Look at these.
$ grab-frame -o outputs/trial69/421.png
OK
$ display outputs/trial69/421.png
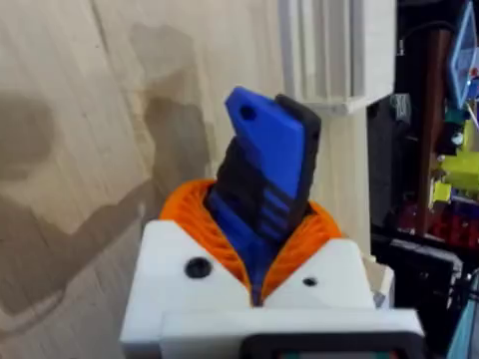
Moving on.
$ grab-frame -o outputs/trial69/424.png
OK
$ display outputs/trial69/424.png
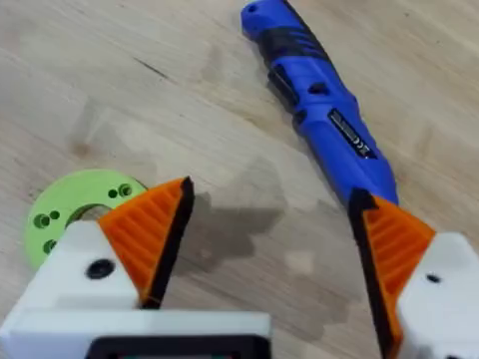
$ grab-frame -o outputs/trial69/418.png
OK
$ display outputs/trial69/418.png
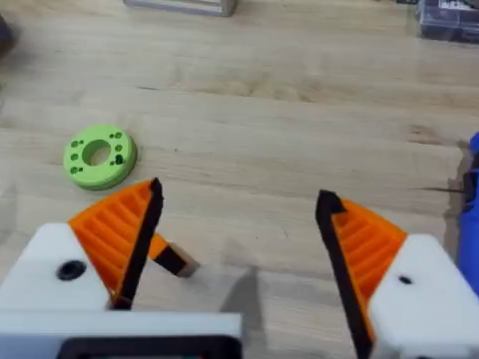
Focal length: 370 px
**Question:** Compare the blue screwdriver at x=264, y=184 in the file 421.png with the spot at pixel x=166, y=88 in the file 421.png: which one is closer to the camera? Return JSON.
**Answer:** {"answer": "blue screwdriver at x=264, y=184 in the file 421.png"}

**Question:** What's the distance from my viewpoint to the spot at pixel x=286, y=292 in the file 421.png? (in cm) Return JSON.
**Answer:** {"answer_cm": 11.7}

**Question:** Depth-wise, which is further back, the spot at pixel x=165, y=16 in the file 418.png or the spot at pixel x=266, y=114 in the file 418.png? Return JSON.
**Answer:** {"answer": "spot at pixel x=165, y=16 in the file 418.png"}

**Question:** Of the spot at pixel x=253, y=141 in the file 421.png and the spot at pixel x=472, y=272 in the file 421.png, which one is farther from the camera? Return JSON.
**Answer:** {"answer": "spot at pixel x=472, y=272 in the file 421.png"}

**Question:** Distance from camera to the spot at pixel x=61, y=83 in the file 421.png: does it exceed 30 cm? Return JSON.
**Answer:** {"answer": false}

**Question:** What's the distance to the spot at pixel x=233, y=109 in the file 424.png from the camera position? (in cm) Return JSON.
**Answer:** {"answer_cm": 30.9}

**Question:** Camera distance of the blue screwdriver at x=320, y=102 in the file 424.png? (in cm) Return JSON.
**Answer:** {"answer_cm": 27.8}

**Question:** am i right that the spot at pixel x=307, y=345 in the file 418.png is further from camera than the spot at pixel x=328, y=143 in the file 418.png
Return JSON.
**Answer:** {"answer": false}

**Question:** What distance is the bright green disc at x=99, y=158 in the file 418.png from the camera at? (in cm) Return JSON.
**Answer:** {"answer_cm": 47.4}

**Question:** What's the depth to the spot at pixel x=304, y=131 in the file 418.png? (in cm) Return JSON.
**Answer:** {"answer_cm": 46.3}

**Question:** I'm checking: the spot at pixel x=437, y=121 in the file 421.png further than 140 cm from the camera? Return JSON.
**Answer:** {"answer": false}

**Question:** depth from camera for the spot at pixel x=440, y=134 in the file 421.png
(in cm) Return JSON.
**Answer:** {"answer_cm": 116.1}

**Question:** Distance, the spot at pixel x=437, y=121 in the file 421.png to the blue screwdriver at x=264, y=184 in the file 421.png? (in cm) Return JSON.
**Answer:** {"answer_cm": 114.4}

